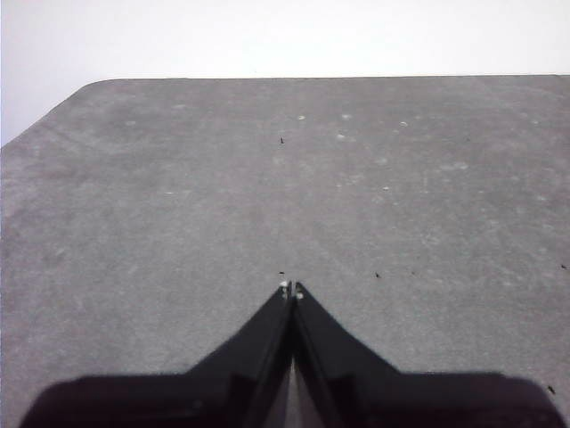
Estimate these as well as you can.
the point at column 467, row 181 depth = 425 mm
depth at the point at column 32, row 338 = 260 mm
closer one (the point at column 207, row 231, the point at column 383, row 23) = the point at column 207, row 231
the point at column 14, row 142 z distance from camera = 515 mm
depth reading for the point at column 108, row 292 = 293 mm
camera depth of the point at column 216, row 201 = 395 mm
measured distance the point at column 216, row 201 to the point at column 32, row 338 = 188 mm
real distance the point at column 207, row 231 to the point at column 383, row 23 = 548 mm
